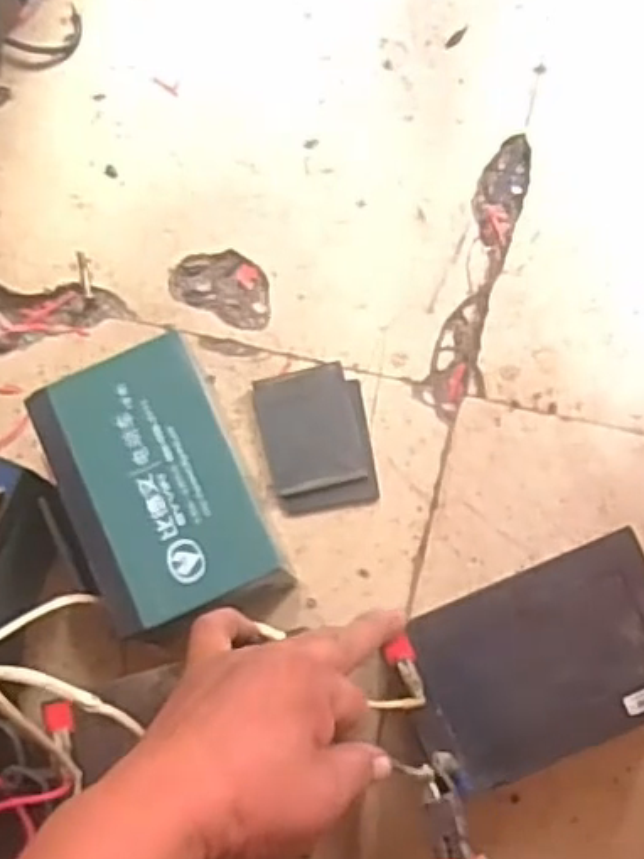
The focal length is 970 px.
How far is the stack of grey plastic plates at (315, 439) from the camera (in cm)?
62.2
